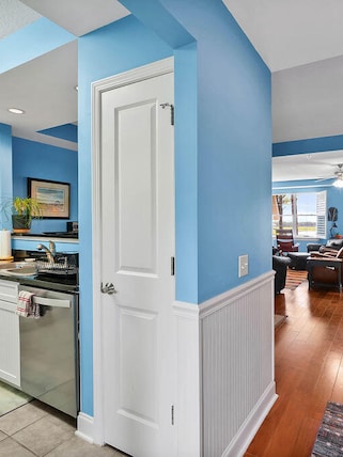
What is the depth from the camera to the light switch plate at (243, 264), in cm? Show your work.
Edges: (243, 254), (243, 276)
Actual size parallel to the image plane ≈ 13.2 cm
Apparent size = 276 - 254 = 22 px
Focal length ≈ 300 px
Distance from the camera = focal length × actual size / apparent size = 300 × 13.2 / 22 = 180.0 cm
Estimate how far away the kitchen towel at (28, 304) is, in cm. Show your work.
Edges: (27, 291), (27, 317)
Actual size parallel to the image plane ≈ 18.0 cm
Apparent size = 317 - 291 = 26 px
Distance from the camera = focal length × actual size / apparent size = 300 × 18.0 / 26 = 207.7 cm
